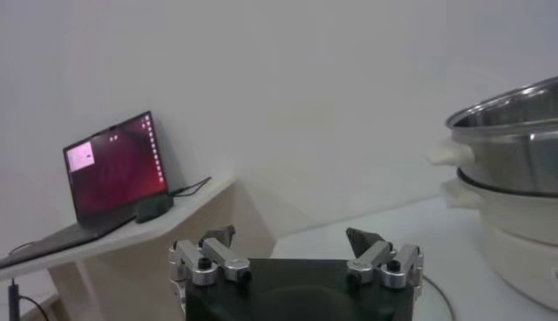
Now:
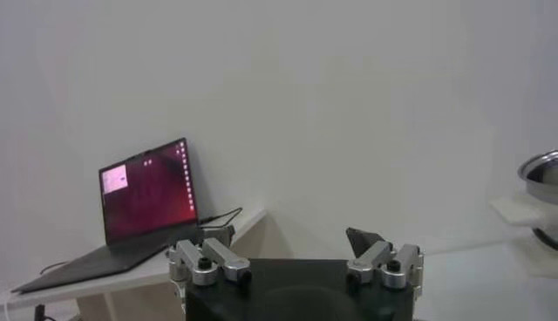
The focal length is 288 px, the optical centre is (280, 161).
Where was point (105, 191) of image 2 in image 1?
[72, 169]
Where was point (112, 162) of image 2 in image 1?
[77, 140]
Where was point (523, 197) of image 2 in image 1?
[447, 143]
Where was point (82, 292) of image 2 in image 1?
[53, 262]
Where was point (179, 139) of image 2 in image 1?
[144, 112]
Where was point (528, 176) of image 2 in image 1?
[456, 124]
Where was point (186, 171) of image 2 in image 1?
[153, 144]
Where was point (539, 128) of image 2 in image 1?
[476, 88]
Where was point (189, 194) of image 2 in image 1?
[158, 166]
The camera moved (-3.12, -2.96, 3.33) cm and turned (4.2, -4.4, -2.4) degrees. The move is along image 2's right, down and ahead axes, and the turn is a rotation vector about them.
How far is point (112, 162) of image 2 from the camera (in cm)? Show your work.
Same point in image 1: (77, 140)
Lens distortion: small
Without the rotation = (77, 140) rotated by (-4.2, 4.4, 2.4) degrees = (110, 154)
Disparity in y = 154 - 162 = -8 px, too small to triangulate
Depth by eye ~ 96.2 cm
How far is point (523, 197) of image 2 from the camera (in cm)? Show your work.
Same point in image 1: (447, 143)
Lens distortion: small
Without the rotation = (447, 143) rotated by (-4.2, 4.4, 2.4) degrees = (478, 172)
Disparity in x = 478 - 523 = -45 px
Pixels from centre = 478 - 280 = 198 px
Depth = (focal length * move right - pixels from centre * move ahead) / disparity = (288 * (-3.12) - 198 * 3.33) / (-45) = (-898.56 - 659.34) / (-45) = -1557.9 / (-45) = 34.6 cm
